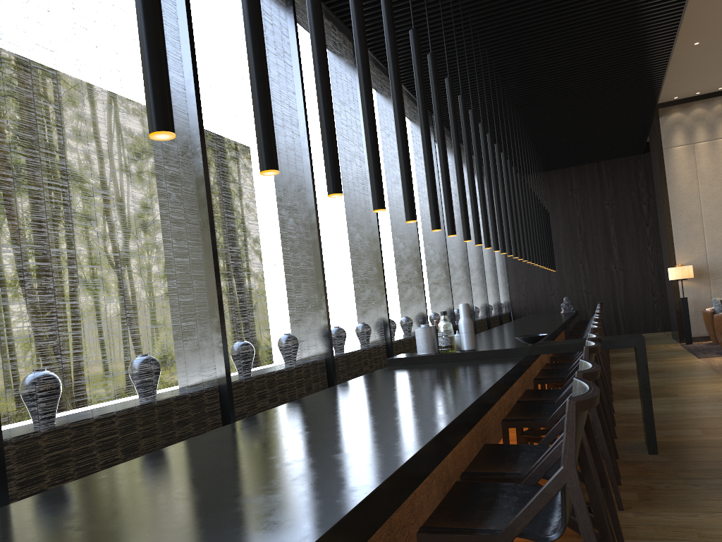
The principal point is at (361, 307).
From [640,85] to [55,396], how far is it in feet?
29.7

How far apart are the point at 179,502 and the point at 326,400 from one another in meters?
1.63

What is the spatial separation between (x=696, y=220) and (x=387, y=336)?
7.18 metres

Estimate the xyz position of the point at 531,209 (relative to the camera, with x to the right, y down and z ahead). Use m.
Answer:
(2.75, -1.59, 10.05)

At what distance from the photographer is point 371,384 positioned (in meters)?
3.63

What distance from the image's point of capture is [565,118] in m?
10.3

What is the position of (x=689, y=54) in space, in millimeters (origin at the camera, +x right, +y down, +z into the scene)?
(4556, -3506, 8646)

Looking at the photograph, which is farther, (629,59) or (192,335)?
(629,59)

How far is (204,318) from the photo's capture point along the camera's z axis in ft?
11.8

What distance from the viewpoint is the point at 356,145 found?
6.27 metres

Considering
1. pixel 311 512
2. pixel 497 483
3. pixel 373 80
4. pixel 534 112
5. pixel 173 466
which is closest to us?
pixel 311 512

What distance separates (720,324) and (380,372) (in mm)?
6482

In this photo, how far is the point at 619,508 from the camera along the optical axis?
310cm

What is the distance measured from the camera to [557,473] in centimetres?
166

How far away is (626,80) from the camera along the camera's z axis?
28.5 feet

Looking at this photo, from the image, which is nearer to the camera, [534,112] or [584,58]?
[584,58]

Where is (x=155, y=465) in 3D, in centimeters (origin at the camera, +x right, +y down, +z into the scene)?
(-66, 51, 201)

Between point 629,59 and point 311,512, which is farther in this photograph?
point 629,59

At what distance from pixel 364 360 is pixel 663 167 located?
782cm

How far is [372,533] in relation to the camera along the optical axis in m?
1.41

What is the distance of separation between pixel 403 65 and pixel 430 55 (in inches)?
125

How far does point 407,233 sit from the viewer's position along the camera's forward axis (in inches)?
301

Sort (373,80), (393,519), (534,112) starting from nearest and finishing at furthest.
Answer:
(393,519) → (373,80) → (534,112)
